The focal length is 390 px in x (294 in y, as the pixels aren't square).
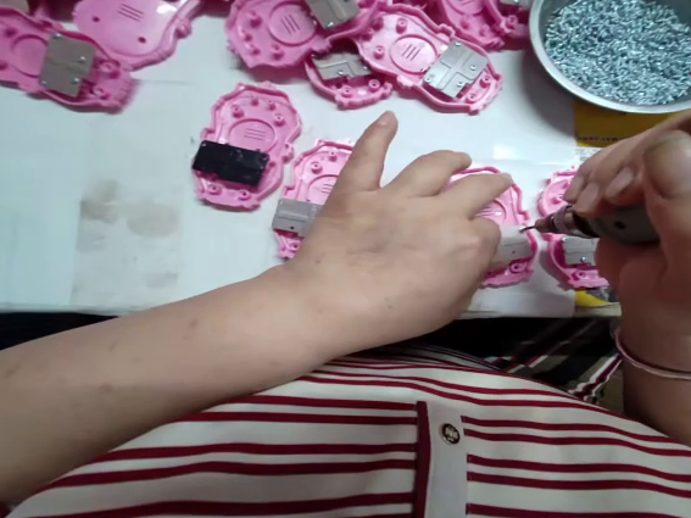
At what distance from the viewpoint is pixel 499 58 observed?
239 mm

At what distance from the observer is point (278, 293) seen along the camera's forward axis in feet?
0.537

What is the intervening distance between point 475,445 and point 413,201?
146mm

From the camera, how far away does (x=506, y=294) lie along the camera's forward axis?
0.730 ft

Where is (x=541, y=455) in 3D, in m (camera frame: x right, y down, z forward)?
(0.086, 0.115, 0.157)

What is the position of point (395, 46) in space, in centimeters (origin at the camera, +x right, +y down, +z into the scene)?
(3.2, -16.8, 23.8)

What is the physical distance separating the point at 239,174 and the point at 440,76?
0.140m

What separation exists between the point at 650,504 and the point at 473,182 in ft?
0.626

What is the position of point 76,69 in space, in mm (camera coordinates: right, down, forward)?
(-143, -139, 261)

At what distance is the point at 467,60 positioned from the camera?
22.5 centimetres

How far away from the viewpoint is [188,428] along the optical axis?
15.6 centimetres

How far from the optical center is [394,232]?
0.159 metres

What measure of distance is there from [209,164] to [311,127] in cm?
6.6

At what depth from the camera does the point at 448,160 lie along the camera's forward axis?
17.2 centimetres

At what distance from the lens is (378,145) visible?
177 millimetres

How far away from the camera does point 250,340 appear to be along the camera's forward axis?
0.521 ft
